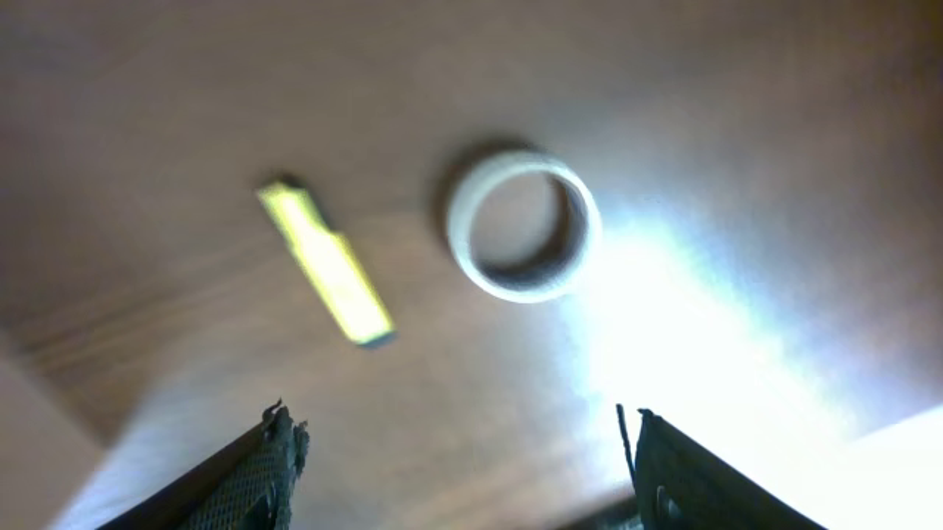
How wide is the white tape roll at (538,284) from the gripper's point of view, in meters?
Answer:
0.096 m
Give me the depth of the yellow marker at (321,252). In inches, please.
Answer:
11.5 in
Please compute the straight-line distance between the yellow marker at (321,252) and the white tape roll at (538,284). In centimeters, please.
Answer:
13.9 cm
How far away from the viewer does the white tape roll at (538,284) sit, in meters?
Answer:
0.316 m
